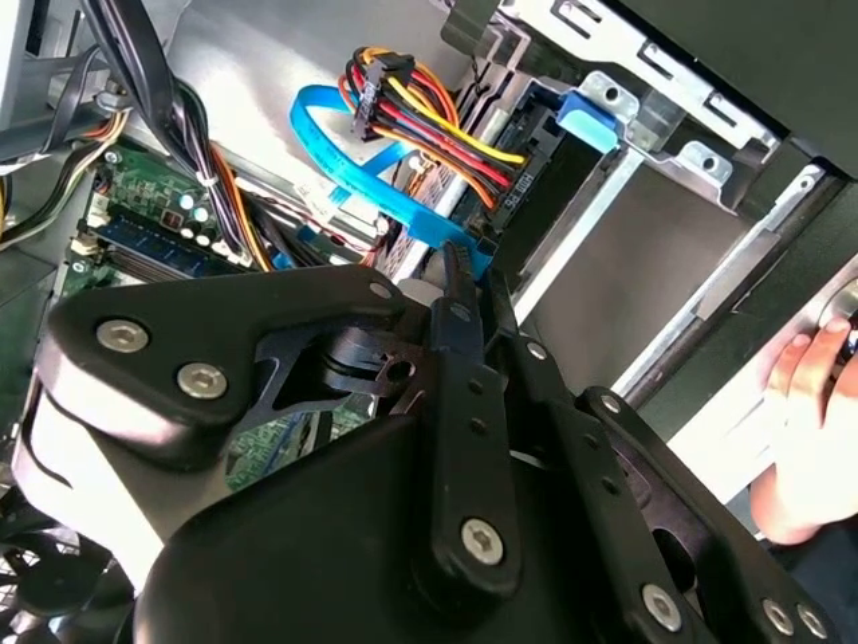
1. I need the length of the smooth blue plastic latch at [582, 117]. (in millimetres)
18 mm
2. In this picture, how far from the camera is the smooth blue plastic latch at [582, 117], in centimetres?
13.9 cm
